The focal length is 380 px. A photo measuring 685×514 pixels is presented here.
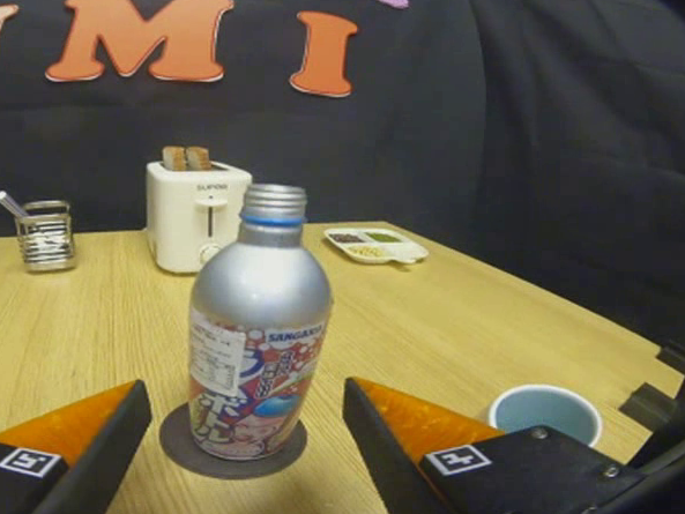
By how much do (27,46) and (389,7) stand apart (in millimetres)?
789

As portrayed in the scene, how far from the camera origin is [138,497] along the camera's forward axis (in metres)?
0.146

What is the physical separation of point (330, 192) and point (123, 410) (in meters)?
0.747

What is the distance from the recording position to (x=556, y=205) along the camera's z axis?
2.764 feet

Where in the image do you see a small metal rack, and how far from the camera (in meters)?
(46, 235), 0.367 meters

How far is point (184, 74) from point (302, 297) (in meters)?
0.651

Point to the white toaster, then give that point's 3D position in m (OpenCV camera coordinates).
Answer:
(196, 213), at (-0.173, -0.062, 0.429)

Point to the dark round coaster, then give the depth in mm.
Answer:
[232,468], 182 mm

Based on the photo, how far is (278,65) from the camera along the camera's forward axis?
0.659 meters

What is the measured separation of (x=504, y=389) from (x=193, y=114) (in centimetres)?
68.8

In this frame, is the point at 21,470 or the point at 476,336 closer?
the point at 21,470

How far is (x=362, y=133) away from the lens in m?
0.797

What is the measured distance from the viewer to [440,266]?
61.0 cm

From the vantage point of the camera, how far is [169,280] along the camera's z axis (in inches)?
16.99

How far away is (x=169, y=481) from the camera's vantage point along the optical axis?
165 millimetres

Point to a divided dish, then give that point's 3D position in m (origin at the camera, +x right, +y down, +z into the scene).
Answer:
(375, 245), at (0.058, -0.022, 0.640)

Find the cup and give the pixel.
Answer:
(545,412)

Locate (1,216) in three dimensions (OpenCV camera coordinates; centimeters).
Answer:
(-63.4, -9.3, 49.8)

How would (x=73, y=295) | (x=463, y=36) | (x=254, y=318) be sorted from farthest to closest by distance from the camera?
(x=463, y=36) > (x=73, y=295) > (x=254, y=318)

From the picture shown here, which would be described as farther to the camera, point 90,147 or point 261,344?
point 90,147

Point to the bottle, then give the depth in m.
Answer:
(259, 334), 0.146 m

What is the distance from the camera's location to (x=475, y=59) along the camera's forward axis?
86.4 cm

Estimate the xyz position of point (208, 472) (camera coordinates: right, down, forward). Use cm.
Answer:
(-6.7, 14.4, 17.4)
